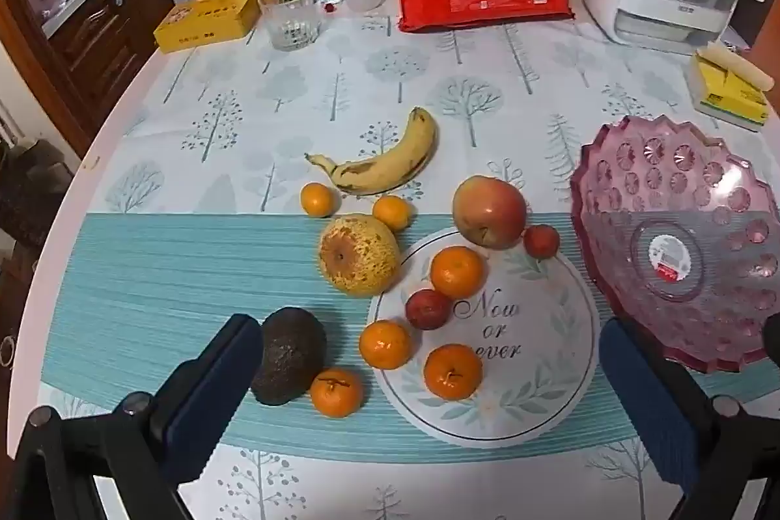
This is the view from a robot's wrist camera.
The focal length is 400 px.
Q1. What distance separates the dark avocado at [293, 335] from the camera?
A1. The dark avocado at [293, 335] has a depth from the camera of 27.5 centimetres.

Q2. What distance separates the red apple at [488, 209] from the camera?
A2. The red apple at [488, 209] has a depth from the camera of 33.3 centimetres.

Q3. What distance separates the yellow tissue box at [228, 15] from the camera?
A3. The yellow tissue box at [228, 15] has a depth from the camera of 55.2 centimetres.

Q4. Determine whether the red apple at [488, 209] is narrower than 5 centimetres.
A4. No

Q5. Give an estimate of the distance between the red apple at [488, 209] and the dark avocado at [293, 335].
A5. The distance from the red apple at [488, 209] to the dark avocado at [293, 335] is 18.6 centimetres.

